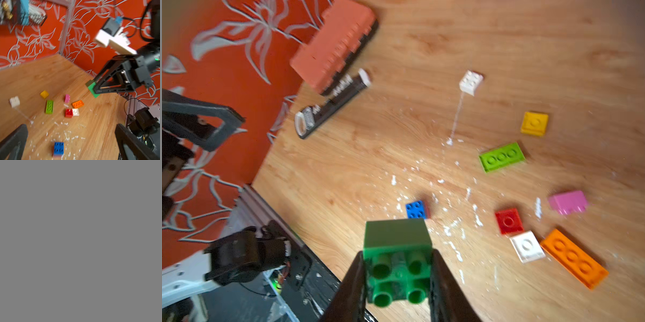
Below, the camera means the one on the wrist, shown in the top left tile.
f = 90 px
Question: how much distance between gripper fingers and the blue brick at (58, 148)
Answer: 27.5cm

